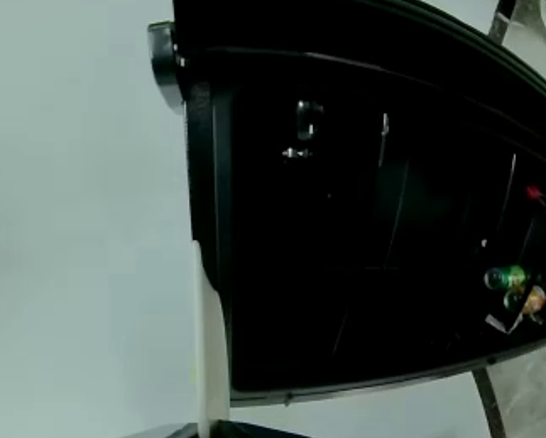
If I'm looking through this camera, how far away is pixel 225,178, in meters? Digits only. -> 0.193
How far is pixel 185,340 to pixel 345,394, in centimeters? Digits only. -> 60.4
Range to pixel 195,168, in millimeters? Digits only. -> 183
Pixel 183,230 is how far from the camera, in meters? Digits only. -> 1.009
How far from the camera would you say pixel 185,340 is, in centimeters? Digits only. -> 73.0
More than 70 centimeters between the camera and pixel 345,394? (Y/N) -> N
